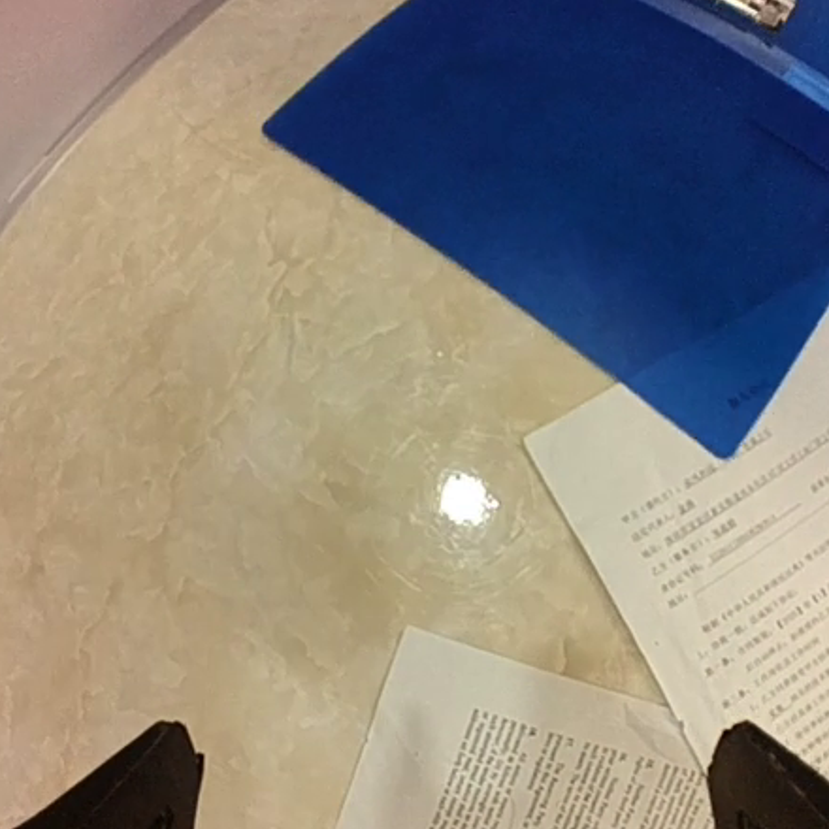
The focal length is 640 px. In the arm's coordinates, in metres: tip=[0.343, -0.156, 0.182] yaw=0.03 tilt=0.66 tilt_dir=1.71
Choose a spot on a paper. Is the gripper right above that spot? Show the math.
Paper: at (513, 779)
Where the gripper would land: (488, 649)
Offset right in the image: about 0.011 m
Offset up in the image: about -0.060 m
Image right, in the arm's axes = (cos(yaw), sin(yaw)) = (cos(0.03), sin(0.03)) = (1.000, 0.030)
Image up, in the arm's axes = (-sin(yaw), cos(yaw)) = (-0.030, 1.000)
Move = offset right * image right + offset up * image up = 0.011 * (1.000, 0.030) + (-0.060) * (-0.030, 1.000) = (0.013, -0.060) m
New position = tip + move = (0.343, -0.156) + (0.013, -0.060) = (0.356, -0.216) m
Distance to move = sqrt(0.013^2 + (-0.060)^2) = 0.061 m
Lined up (within 0.02 m)? 0.061 >= 0.02, so no
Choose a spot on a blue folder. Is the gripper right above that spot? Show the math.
Blue folder: at (664, 170)
Where the gripper would land: (488, 649)
Offset right in the image: about 0.099 m
Offset up in the image: about 0.240 m
Image right, in the arm's axes = (cos(yaw), sin(yaw)) = (cos(0.03), sin(0.03)) = (1.000, 0.030)
Image up, in the arm's axes = (-sin(yaw), cos(yaw)) = (-0.030, 1.000)
Move = offset right * image right + offset up * image up = 0.099 * (1.000, 0.030) + 0.240 * (-0.030, 1.000) = (0.092, 0.243) m
New position = tip + move = (0.343, -0.156) + (0.092, 0.243) = (0.435, 0.087) m
Distance to move = sqrt(0.092^2 + 0.243^2) = 0.260 m
Lined up (within 0.02 m)? 0.260 >= 0.02, so no
